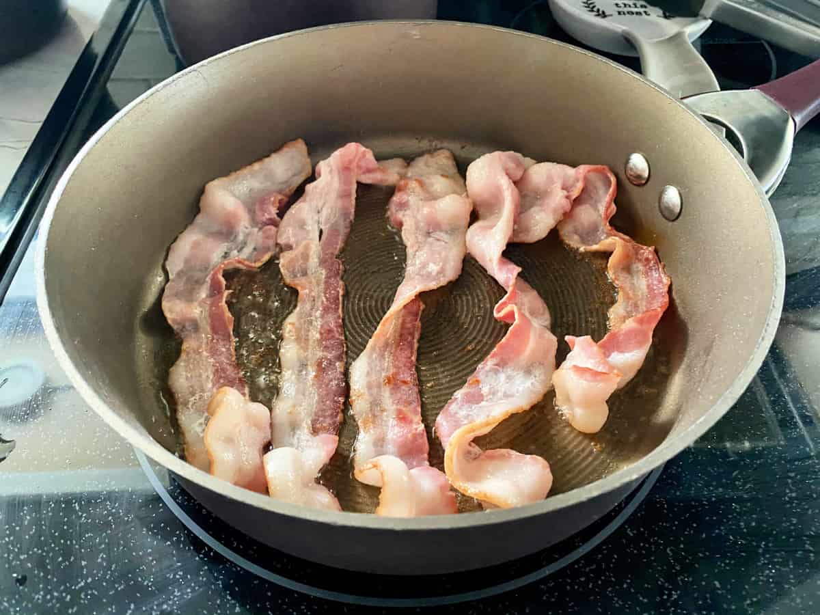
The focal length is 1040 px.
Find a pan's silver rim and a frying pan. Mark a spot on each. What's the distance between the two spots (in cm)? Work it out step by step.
Pan's silver rim: at (437, 520), depth: about 31.4 cm
Frying pan: at (456, 331), depth: about 45.3 cm
Difference across the image: about 5.5 cm
Depth difference = 45.3 - 31.4 = 13.9 cm
Total distance = sqrt(difference across the image^2 + depth difference^2) = sqrt(5.5^2 + 13.9^2) = 14.9 cm
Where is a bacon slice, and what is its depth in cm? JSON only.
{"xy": [316, 327], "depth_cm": 44.4}
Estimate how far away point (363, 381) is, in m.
0.43
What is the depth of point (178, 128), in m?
0.47
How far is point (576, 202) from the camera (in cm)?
48.9
